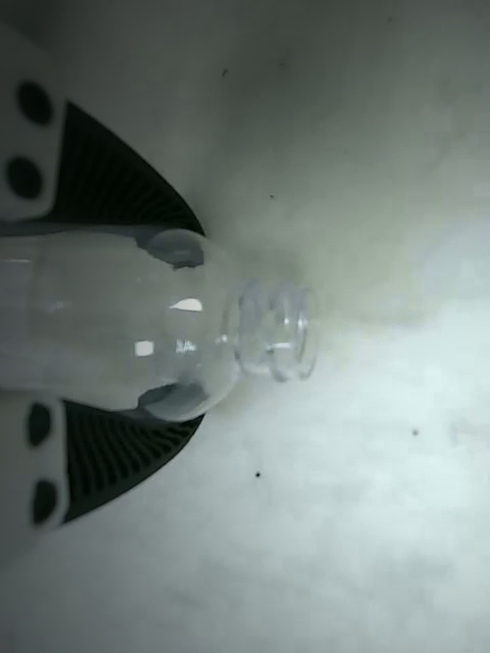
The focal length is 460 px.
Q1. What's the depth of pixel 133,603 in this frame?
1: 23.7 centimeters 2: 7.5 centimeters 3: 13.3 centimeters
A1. 3

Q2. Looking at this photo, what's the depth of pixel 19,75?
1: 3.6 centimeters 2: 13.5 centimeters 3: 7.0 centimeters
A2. 3

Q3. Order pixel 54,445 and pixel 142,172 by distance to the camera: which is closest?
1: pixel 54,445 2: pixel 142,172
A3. 1

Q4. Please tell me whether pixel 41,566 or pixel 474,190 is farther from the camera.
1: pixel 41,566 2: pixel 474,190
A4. 1

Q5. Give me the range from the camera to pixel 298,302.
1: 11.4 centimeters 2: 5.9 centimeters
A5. 1

